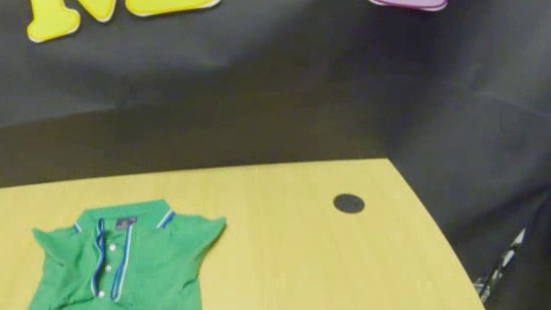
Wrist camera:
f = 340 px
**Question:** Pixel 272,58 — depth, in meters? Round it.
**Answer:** 0.51m.

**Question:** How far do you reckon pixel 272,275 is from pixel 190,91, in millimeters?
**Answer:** 349mm.

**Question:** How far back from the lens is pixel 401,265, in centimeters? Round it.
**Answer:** 43cm.

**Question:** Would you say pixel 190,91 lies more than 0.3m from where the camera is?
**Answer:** Yes.

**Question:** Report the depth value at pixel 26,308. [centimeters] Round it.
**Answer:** 30cm.

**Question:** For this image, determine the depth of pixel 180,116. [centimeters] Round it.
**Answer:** 55cm.

